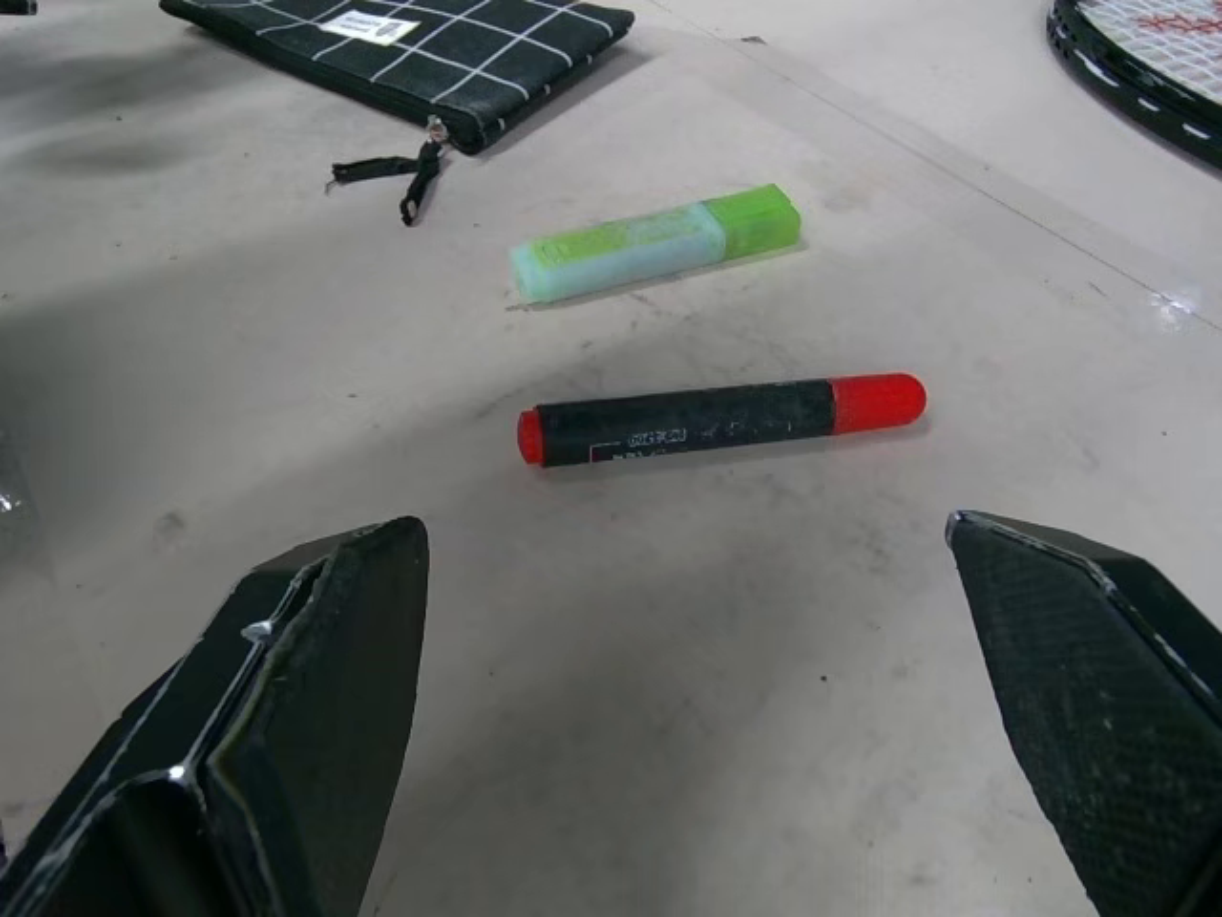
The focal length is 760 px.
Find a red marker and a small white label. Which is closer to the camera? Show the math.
Red marker: at (711, 419), depth ≈ 21.1 cm
Small white label: at (379, 29), depth ≈ 34.8 cm
Depths: 21.1 < 34.8
Closer: red marker
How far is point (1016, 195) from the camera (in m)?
0.299
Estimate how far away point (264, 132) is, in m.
0.316
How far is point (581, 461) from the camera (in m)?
0.209
